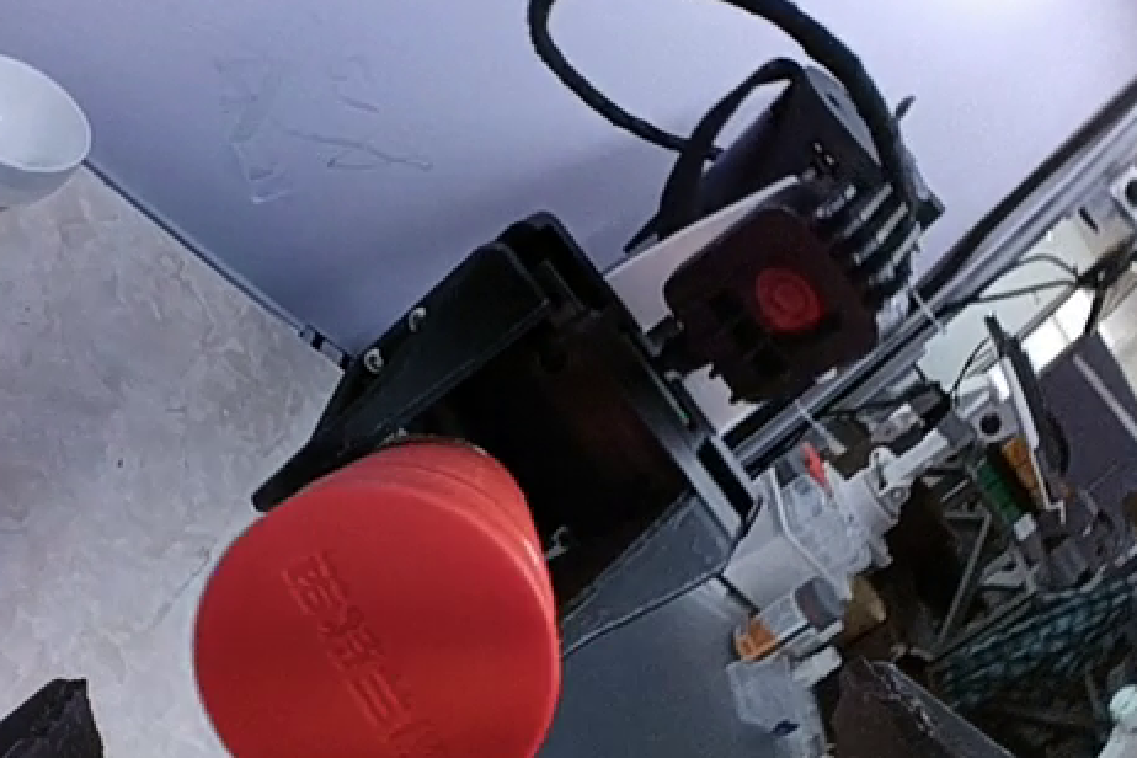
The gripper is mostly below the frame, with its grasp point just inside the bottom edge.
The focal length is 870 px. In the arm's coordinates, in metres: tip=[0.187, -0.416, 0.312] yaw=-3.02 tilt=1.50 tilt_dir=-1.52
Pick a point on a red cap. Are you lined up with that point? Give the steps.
Red cap: at (375, 633)
Where the gripper would land, going straight down: (465, 734)
Offset right in the image ≈ -0.014 m
Offset up in the image ≈ 0.009 m
Image right, in the arm's axes = (cos(yaw), sin(yaw)) = (cos(-3.02), sin(-3.02)) = (-0.993, -0.121)
Image up, in the arm's axes = (-sin(yaw), cos(yaw)) = (0.121, -0.993)
Move = offset right × image right + offset up × image up = -0.014 × (-0.993, -0.121) + 0.009 × (0.121, -0.993) = (0.015, -0.007) m
Goal = tip + move = (0.187, -0.416) + (0.015, -0.007) = (0.202, -0.423) m
Length of the move = √(0.015² + (-0.007)²) = 0.017 m
Lined up (within 0.02 m)? 0.017 < 0.02, so yes
